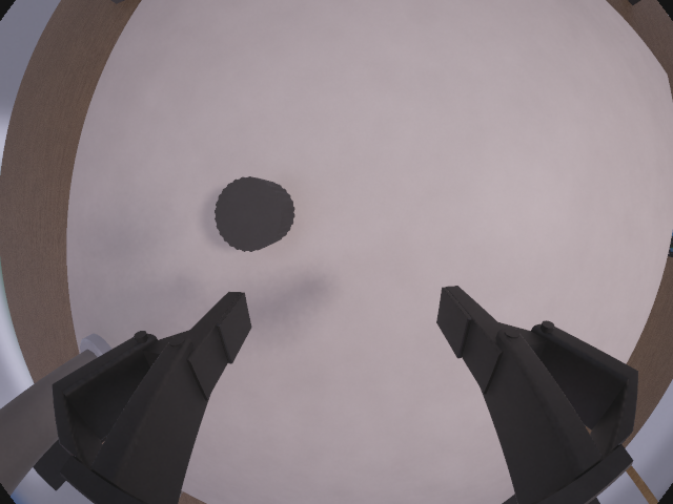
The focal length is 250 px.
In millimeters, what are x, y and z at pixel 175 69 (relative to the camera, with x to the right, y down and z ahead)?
(-139, -157, 147)

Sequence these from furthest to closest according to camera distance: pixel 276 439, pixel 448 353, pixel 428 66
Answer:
pixel 276 439
pixel 448 353
pixel 428 66

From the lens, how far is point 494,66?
12.8cm

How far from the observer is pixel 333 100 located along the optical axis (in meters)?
0.146

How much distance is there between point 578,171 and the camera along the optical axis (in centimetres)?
13.4

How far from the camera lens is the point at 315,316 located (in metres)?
0.173

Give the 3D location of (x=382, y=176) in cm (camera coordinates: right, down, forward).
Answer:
(2.9, -4.7, 15.3)

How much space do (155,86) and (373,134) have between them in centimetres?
20.0

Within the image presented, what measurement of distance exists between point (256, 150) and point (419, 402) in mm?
233

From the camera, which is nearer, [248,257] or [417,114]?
[417,114]

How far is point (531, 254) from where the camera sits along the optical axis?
5.95 inches

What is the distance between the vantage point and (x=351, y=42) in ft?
0.446

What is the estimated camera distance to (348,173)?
0.505 feet

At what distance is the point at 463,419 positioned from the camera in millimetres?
182

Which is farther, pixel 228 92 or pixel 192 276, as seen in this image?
pixel 192 276

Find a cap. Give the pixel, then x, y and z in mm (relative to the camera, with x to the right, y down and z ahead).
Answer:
[253,213], at (-46, -21, 135)

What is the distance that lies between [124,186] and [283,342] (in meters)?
0.200
